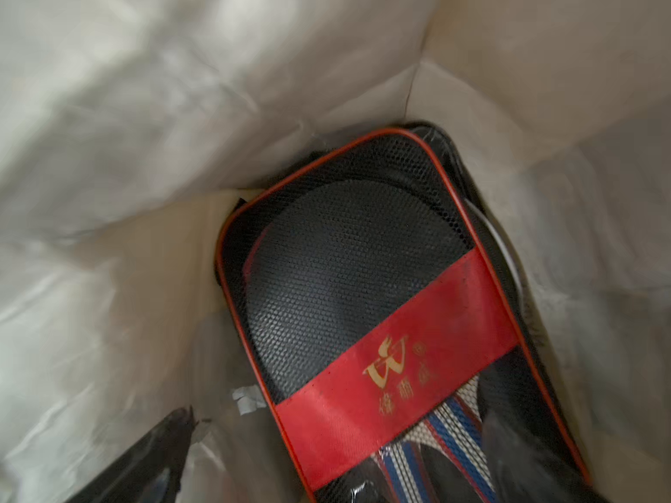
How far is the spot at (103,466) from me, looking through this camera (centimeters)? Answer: 13.5 cm.
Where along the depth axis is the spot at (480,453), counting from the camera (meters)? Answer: 0.170 m.
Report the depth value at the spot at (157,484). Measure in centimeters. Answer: 7.9 cm.
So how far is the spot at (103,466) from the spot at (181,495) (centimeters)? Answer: 4.6 cm.
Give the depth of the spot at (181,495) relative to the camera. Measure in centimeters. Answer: 15.9 cm.
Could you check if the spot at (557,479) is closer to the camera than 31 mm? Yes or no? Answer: No.
